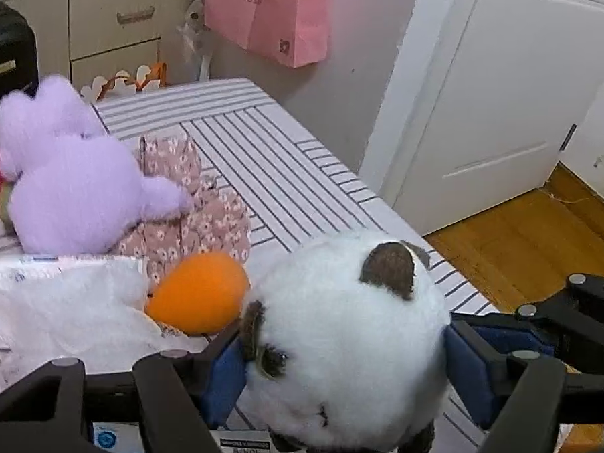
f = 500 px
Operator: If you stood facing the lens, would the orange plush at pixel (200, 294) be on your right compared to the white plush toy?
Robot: yes
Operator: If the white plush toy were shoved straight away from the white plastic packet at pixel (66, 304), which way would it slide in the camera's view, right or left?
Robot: right
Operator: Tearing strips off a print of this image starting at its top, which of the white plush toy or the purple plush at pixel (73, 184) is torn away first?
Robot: the purple plush
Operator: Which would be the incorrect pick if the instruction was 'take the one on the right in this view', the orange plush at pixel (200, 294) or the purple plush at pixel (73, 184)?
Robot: the purple plush
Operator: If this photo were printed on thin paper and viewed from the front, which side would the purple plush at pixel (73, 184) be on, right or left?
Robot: left
